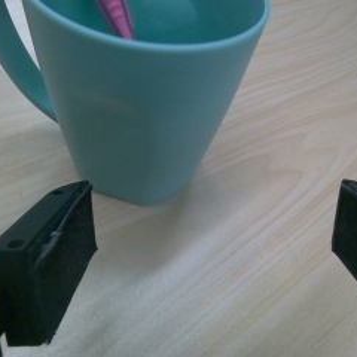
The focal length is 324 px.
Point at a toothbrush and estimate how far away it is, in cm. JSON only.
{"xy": [116, 17], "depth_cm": 14.0}
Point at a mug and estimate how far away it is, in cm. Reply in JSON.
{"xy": [146, 96], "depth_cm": 10.3}
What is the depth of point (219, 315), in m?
0.15
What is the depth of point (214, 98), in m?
0.12
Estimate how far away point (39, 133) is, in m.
0.19
